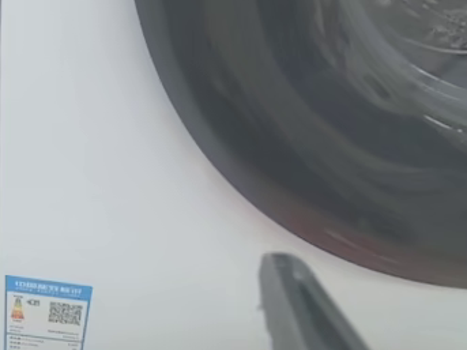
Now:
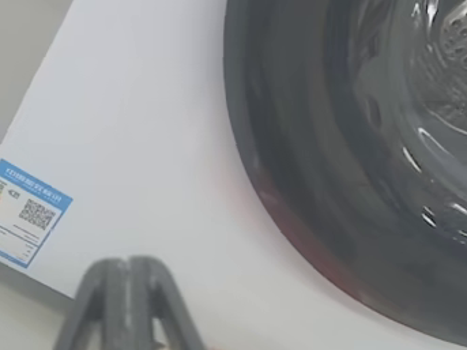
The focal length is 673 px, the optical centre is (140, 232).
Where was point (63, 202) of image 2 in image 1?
[84, 293]
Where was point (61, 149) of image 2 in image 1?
[57, 238]
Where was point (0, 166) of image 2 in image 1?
[8, 282]
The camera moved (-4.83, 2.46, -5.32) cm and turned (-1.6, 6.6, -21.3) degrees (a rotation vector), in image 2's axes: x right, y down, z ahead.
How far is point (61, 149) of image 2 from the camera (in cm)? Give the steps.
In image 1: (57, 238)
Lens distortion: small
Corrected for the turn = (57, 238) rotated by (1.6, -6.6, 21.3) degrees = (-14, 174)
Shift in x = -14 − 61 = -75 px
Pixels from centre = -14 − 140 = -154 px
Depth = (focal length × move right − pixels from centre × move ahead) ÷ shift = (673 × (-4.83) − (-154) × (-5.32)) ÷ (-75) = (-3250.59 − 819.28) ÷ (-75) = -4069.87 ÷ (-75) = 54.3 cm
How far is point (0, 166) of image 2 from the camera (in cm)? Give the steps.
In image 1: (8, 282)
Lens distortion: small
Corrected for the turn = (8, 282) rotated by (1.6, -6.6, 21.3) degrees = (-79, 197)
Shift in x = -79 − 0 = -79 px
Pixels from centre = -79 − 140 = -219 px
Depth = (focal length × move right − pixels from centre × move ahead) ÷ shift = (673 × (-4.83) − (-219) × (-5.32)) ÷ (-79) = (-3250.59 − 1165.08) ÷ (-79) = -4415.67 ÷ (-79) = 55.9 cm
